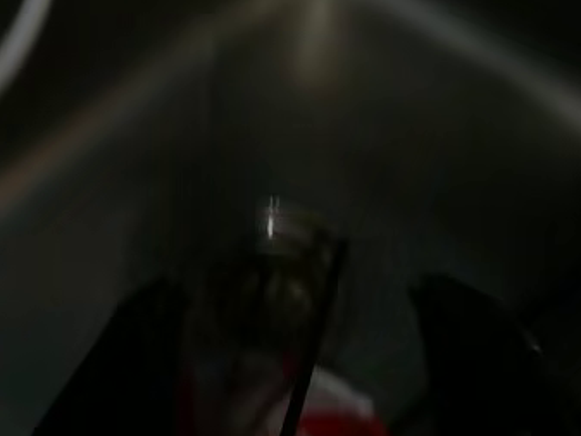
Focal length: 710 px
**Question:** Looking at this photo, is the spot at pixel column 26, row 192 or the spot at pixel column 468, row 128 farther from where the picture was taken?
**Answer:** The spot at pixel column 468, row 128.

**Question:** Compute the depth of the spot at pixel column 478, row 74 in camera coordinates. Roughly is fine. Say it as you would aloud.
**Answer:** Forty-four centimetres.

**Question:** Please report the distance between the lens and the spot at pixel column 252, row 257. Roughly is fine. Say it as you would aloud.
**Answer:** Thirty-seven centimetres.

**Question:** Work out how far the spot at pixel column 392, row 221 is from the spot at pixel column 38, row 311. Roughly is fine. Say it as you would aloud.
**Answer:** Twenty centimetres.

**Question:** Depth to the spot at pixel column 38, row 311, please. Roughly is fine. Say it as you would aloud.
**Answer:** Thirty-four centimetres.

